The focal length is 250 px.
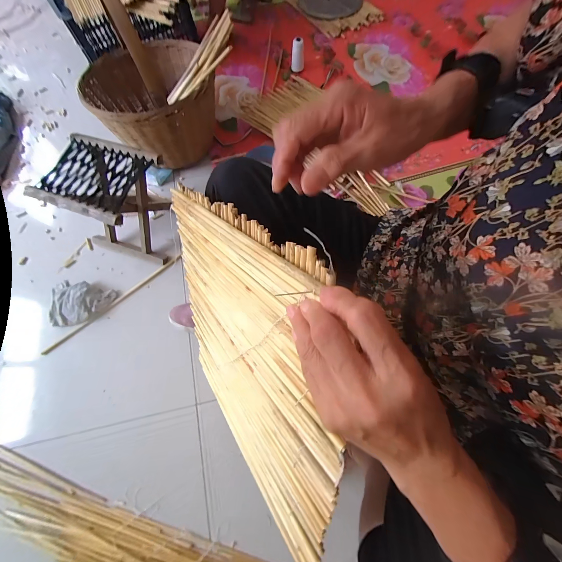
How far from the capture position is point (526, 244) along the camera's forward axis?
0.559 feet

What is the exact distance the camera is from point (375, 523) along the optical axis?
0.353 metres

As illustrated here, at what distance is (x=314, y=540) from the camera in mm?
302

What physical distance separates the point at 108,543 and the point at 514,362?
0.896 m

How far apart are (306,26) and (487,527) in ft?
5.817

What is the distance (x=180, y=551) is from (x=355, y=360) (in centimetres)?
75.9

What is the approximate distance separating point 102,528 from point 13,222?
977 mm

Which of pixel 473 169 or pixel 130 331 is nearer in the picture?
pixel 473 169

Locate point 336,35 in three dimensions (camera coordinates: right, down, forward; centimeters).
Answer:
(26.6, -118.1, 118.5)

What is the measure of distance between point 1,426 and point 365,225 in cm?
105.6

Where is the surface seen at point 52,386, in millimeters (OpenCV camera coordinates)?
(-648, 299, 698)

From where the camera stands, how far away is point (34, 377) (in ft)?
2.305

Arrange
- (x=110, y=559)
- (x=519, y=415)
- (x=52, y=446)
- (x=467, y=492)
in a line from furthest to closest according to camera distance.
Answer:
(x=52, y=446), (x=110, y=559), (x=519, y=415), (x=467, y=492)

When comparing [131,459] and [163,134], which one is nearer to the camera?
[131,459]

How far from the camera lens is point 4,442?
0.647 m

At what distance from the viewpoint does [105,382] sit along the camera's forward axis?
698 mm

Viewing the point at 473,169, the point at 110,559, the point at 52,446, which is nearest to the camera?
the point at 473,169

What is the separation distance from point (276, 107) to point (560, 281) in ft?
3.561

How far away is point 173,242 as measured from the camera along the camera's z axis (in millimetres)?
814

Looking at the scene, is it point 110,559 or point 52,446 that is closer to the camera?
point 110,559

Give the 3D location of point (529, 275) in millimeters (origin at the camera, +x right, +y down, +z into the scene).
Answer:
(172, -4, 169)

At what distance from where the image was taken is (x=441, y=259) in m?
0.229

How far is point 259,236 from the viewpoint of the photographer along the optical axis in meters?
0.266
